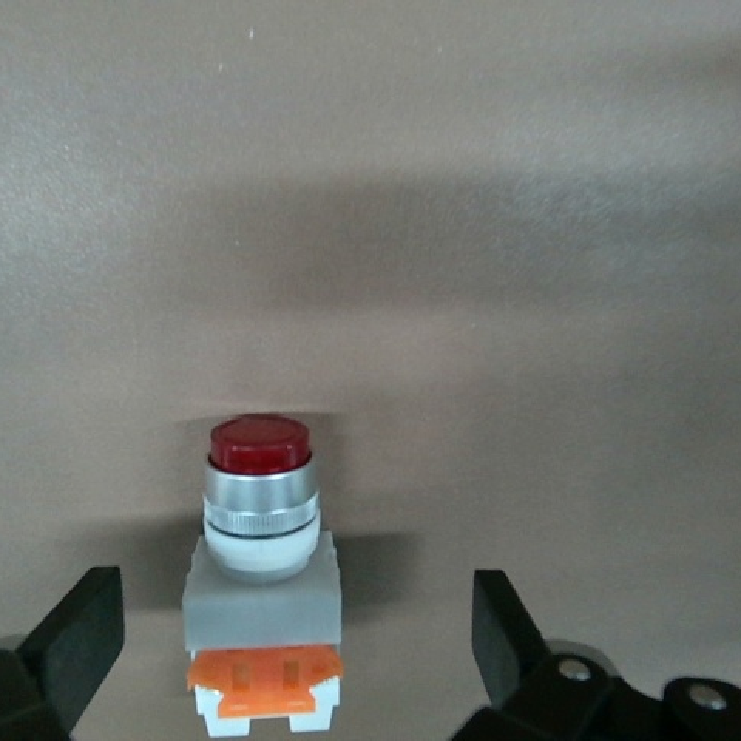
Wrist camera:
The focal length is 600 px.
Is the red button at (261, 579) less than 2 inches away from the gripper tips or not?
Yes

